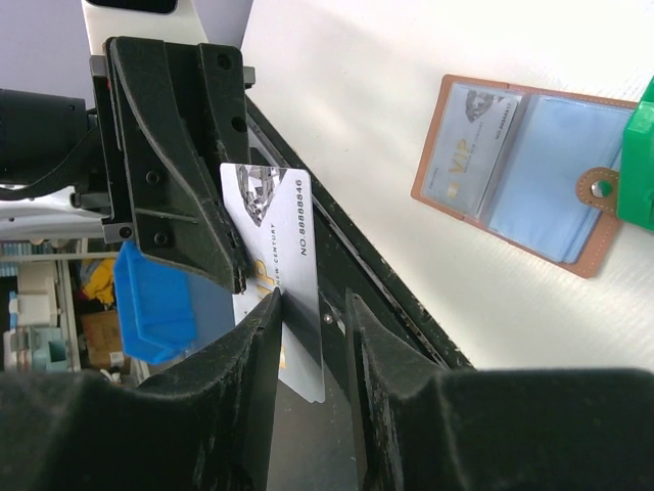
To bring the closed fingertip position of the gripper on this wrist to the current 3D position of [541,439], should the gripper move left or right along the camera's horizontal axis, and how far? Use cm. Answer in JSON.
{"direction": "right", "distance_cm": 2.2}

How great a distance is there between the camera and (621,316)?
236 mm

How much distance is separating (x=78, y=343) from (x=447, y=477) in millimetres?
2575

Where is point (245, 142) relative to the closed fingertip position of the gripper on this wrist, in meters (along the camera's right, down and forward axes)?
(-0.033, -0.068, 0.036)

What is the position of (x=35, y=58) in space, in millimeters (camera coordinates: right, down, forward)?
(-412, -264, 554)

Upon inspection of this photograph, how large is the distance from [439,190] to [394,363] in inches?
10.54

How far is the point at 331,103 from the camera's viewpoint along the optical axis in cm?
44.7

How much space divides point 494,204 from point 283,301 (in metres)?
0.204

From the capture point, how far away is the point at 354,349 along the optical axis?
0.100 m

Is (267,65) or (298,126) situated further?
(267,65)

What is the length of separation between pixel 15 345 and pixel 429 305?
2.347 m

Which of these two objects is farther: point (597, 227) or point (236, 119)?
point (597, 227)

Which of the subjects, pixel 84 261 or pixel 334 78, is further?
pixel 84 261

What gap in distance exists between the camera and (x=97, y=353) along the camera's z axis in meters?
2.147

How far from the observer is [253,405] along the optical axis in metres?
0.092

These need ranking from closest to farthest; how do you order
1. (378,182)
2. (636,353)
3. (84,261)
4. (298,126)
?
1. (636,353)
2. (378,182)
3. (298,126)
4. (84,261)

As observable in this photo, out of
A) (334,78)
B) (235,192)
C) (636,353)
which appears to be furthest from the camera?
(334,78)

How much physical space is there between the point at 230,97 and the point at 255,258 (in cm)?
8.5

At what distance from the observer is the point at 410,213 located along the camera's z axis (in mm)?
363

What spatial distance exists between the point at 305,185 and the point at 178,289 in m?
0.781

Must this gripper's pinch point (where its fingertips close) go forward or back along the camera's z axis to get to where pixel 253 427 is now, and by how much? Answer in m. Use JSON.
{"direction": "back", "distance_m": 0.059}

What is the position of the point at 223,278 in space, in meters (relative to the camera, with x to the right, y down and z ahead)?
(-0.042, 0.012, 0.157)

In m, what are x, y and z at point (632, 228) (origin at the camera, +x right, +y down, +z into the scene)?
(0.176, -0.011, 0.230)

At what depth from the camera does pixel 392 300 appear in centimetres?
39.0

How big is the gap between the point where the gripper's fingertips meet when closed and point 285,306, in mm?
10

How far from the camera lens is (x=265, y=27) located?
55.8 cm

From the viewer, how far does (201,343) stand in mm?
799
